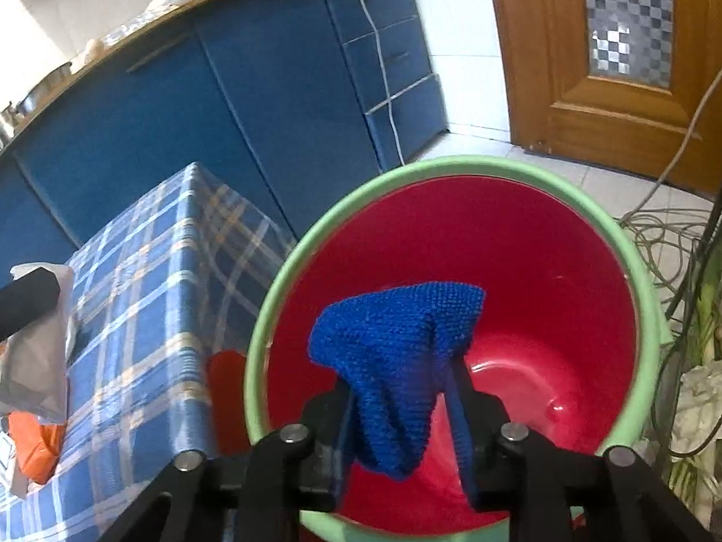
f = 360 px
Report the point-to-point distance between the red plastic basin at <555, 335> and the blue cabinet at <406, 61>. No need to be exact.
About 43 inches.
